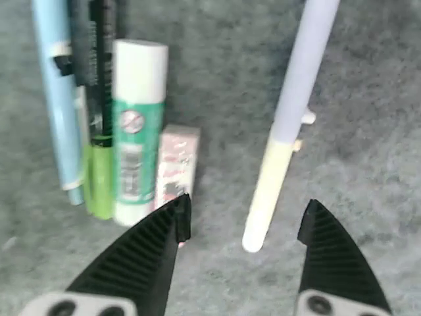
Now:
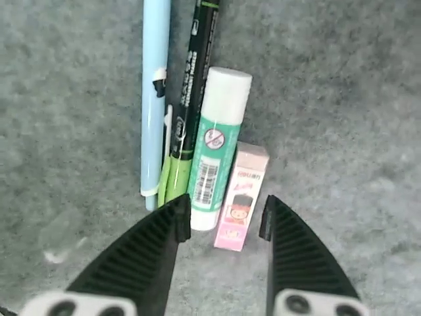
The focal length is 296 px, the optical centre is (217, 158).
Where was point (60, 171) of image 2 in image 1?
out of view
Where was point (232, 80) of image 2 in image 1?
[135, 49]
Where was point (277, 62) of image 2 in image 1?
[196, 30]
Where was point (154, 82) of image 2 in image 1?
[54, 59]
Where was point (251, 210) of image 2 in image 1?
hidden
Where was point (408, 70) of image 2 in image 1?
[351, 30]
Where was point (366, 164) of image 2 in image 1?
[315, 143]
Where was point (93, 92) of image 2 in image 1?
out of view
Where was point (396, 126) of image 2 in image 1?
[344, 97]
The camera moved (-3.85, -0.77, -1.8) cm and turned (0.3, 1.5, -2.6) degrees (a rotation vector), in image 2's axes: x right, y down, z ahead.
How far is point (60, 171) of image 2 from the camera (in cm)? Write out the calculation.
In image 1: out of view, so can't triangulate
Depth by eye ≈ 16.4 cm
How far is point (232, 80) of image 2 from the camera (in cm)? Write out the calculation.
In image 1: (135, 49)
Lens distortion: small
Without the rotation = (135, 49) rotated by (-0.3, -1.5, 2.6) degrees = (132, 46)
Disparity in x = 132 - 232 = -100 px
Pixels from centre = 132 - 217 = -85 px
Depth = (focal length * move right - pixels from centre * move ahead) / disparity = (296 * (-3.85) - (-85) * (-1.8)) / (-100) = (-1139.6 - 153) / (-100) = -1292.6 / (-100) = 12.9 cm
